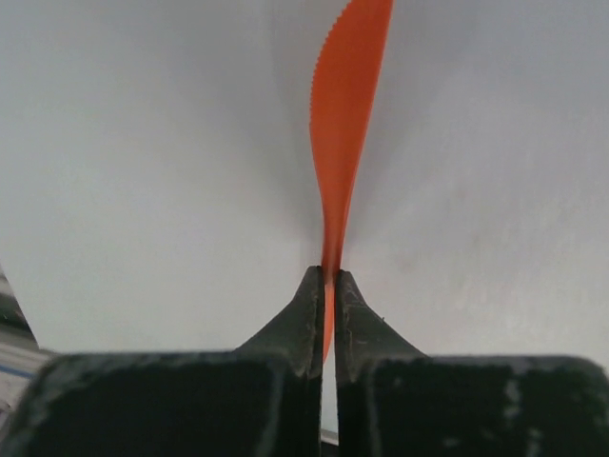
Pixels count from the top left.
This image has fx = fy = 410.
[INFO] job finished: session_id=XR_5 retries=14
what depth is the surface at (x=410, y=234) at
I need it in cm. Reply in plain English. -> The range from the camera to the surface at (x=410, y=234) is 14.1cm.
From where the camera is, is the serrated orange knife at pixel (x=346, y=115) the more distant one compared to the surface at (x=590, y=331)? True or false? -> false
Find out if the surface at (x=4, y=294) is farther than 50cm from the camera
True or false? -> false
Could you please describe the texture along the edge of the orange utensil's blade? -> Small serrated teeth
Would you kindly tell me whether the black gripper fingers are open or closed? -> Closed on the utensil
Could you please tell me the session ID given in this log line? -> The session ID is XR_5.
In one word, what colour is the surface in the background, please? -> White
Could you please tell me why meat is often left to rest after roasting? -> Resting helps the meat hold on to its juices when it is sliced.
